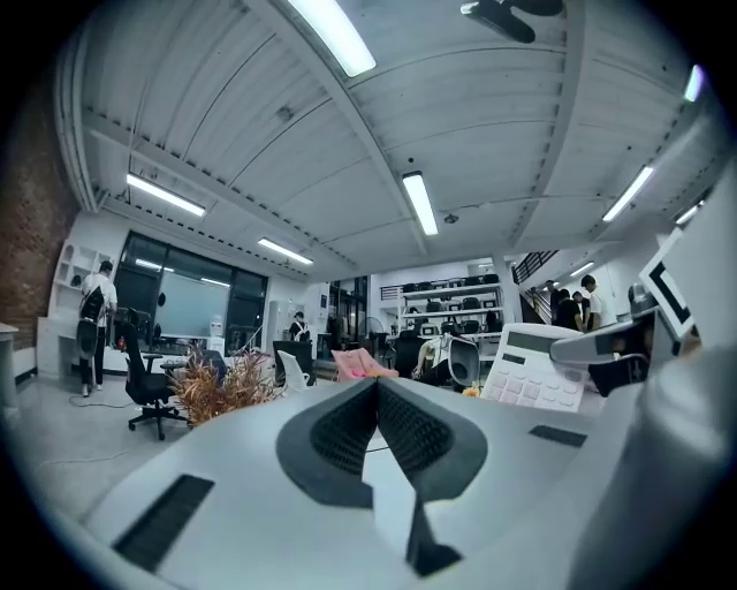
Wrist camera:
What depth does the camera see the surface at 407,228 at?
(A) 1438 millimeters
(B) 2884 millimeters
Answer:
(B) 2884 millimeters
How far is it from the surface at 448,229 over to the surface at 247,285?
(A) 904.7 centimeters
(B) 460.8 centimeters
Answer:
(B) 460.8 centimeters
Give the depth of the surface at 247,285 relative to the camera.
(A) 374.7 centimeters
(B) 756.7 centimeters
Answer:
(A) 374.7 centimeters
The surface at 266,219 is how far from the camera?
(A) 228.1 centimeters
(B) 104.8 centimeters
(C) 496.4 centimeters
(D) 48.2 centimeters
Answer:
(A) 228.1 centimeters
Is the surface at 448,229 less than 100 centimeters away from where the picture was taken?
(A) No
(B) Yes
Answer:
(A) No
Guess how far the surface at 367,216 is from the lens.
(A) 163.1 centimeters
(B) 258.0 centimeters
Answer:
(B) 258.0 centimeters
